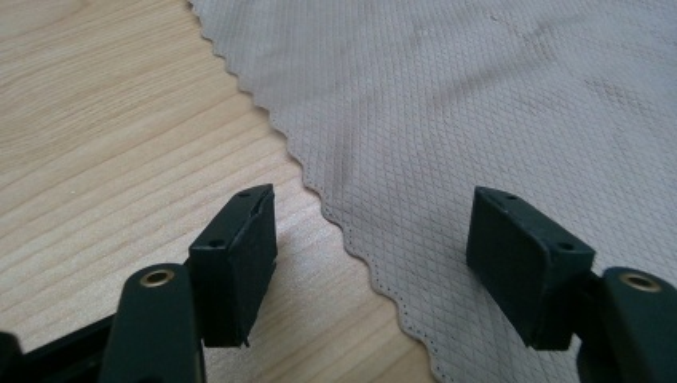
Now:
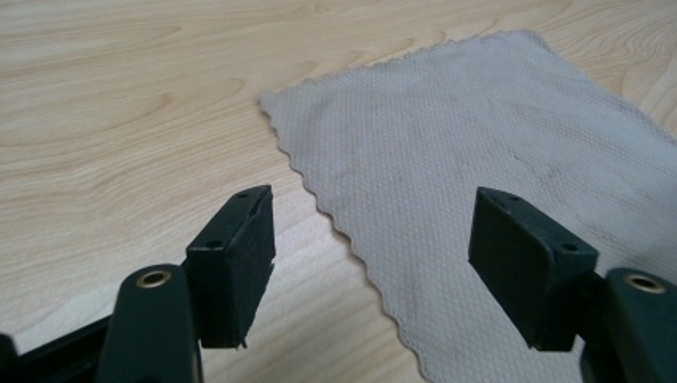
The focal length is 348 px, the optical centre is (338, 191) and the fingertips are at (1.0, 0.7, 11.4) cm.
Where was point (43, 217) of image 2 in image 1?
out of view
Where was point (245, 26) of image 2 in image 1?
out of view
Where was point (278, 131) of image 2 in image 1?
[203, 20]
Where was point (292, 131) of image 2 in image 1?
[220, 20]
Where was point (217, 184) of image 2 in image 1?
[129, 76]
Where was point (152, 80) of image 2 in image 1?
out of view
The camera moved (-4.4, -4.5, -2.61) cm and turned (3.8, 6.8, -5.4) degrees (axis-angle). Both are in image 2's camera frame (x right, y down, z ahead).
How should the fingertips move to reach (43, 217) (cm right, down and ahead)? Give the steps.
Match in image 1: out of view, so can't triangulate
Depth by eye ≈ 14.2 cm
Right of the camera ≈ -12.2 cm
Down from the camera ≈ 1.1 cm
From the fingertips = (right, down, depth) − fingertips = (-12.2, 1.1, 14.2) − (1.0, 0.7, 11.4) = (-13.2, 0.4, 2.8) cm
Between the fingers? no
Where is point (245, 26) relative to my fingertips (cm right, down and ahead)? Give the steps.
Match in image 1: out of view, so can't triangulate
Depth by eye ≈ 23.8 cm
Right of the camera ≈ -6.5 cm
Down from the camera ≈ -11.4 cm
From the fingertips = (right, down, depth) − fingertips = (-6.5, -11.4, 23.8) − (1.0, 0.7, 11.4) = (-7.5, -12.1, 12.4) cm
Between the fingers? no
